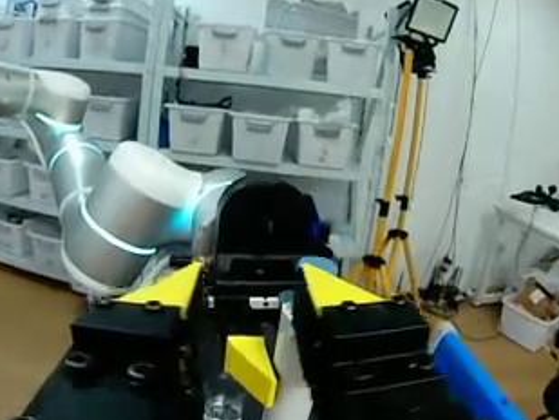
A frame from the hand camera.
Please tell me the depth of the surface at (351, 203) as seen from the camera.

240.7 cm

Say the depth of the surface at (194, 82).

214.6 cm

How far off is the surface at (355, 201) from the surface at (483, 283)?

120.2 cm

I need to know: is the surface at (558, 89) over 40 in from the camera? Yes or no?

yes

